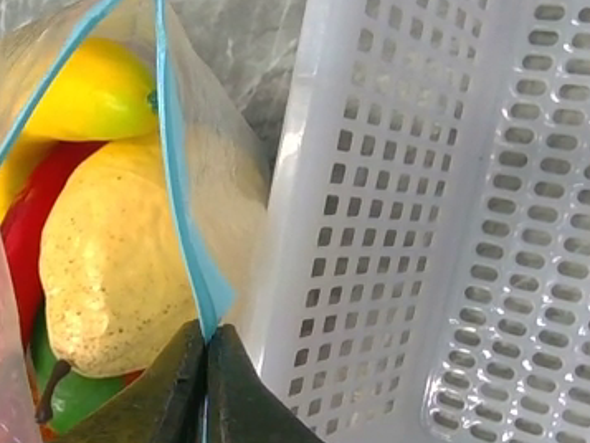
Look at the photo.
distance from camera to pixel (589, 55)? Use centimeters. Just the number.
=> 26.1
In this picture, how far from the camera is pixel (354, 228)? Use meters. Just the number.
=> 0.229
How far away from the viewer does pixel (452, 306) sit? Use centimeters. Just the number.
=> 28.7
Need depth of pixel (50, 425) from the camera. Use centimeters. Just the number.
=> 20.2
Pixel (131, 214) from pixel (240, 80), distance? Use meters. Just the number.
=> 0.159
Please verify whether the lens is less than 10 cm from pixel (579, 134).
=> No
